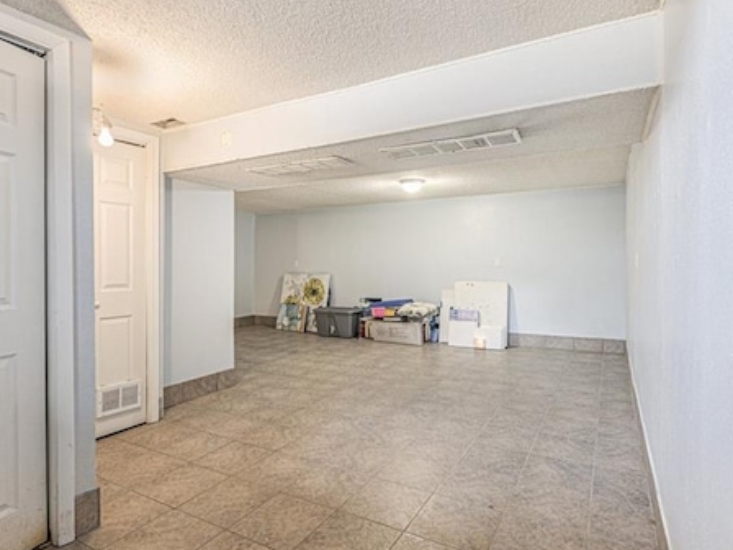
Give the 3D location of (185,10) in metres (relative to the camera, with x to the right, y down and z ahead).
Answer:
(-0.79, -1.16, 1.86)

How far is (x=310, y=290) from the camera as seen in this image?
815 cm

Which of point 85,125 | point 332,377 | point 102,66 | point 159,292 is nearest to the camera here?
point 85,125

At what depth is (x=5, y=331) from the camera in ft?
5.91

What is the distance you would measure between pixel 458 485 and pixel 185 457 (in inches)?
68.3

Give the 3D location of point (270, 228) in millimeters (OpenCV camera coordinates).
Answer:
(-1953, -969, 8835)

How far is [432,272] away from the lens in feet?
23.4

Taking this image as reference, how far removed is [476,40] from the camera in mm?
2029

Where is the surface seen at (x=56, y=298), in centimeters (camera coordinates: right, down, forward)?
(-137, 10, 193)

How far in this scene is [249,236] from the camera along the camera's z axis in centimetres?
898

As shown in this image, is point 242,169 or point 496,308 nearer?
point 242,169

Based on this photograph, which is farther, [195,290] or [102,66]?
[195,290]

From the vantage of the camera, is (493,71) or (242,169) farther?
(242,169)

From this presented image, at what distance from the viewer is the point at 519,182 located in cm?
548

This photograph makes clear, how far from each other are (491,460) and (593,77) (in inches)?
88.5

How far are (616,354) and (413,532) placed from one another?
481cm

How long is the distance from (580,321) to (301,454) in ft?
15.3

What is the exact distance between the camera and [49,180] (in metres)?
1.91

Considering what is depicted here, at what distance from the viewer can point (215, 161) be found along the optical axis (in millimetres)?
3212

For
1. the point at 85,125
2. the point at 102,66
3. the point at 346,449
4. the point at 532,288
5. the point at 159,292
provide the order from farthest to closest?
the point at 532,288 → the point at 159,292 → the point at 346,449 → the point at 102,66 → the point at 85,125

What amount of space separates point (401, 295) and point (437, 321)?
0.91m

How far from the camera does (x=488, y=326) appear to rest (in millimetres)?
6333

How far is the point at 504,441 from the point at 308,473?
1.39 meters
